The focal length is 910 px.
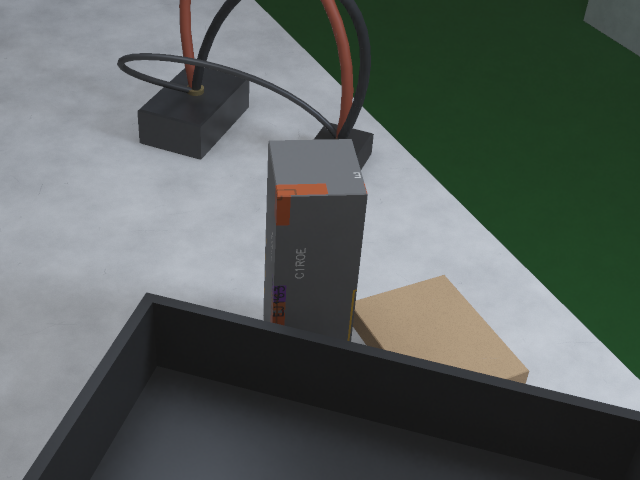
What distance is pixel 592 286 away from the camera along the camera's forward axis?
208.9 cm

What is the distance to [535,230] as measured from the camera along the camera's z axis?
2244mm

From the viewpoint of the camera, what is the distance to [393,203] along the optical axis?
3.180 feet

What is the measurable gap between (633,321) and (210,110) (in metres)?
1.324

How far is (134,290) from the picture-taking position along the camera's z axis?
83.7 cm

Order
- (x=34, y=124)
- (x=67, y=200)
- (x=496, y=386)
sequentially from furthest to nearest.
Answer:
(x=34, y=124) → (x=67, y=200) → (x=496, y=386)

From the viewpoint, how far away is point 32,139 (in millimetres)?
1024

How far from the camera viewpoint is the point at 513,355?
77.1cm

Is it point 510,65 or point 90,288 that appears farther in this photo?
point 510,65

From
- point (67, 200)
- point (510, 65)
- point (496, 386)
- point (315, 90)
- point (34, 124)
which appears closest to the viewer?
point (496, 386)

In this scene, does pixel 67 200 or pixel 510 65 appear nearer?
pixel 67 200

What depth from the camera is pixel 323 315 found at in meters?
0.726

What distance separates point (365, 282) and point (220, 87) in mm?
326

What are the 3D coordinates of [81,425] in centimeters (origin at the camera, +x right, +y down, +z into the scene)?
(-16.6, 12.9, 63.1)

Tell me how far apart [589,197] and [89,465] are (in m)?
1.937

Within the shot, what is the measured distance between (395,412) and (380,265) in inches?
8.04

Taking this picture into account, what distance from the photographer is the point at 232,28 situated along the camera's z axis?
4.182 ft

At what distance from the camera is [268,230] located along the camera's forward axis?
0.732 meters

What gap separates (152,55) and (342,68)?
19.8 cm

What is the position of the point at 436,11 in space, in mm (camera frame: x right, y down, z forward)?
(413, -810, 3225)

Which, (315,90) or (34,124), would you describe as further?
(315,90)

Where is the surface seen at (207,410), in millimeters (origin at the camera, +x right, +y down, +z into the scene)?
(-90, 136, 727)

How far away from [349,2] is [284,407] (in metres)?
0.370
